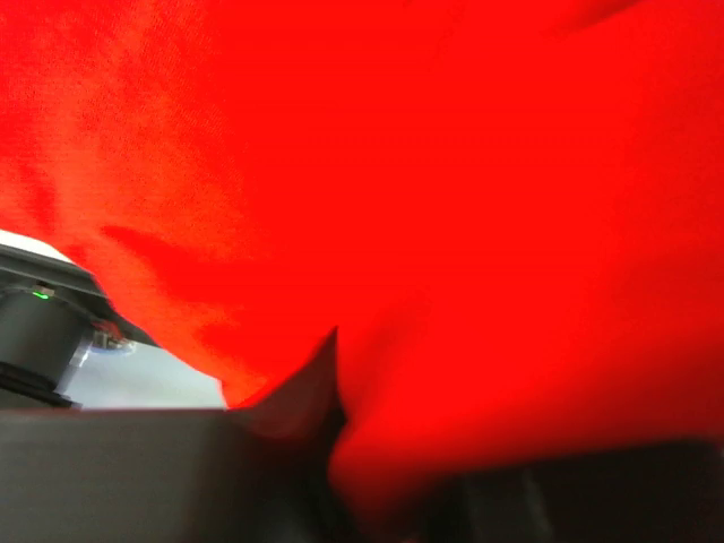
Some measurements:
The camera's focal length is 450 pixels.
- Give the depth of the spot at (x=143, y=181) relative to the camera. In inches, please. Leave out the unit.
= 6.6
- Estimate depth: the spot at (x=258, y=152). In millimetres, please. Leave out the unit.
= 155
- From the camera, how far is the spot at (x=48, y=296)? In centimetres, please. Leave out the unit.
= 29.9
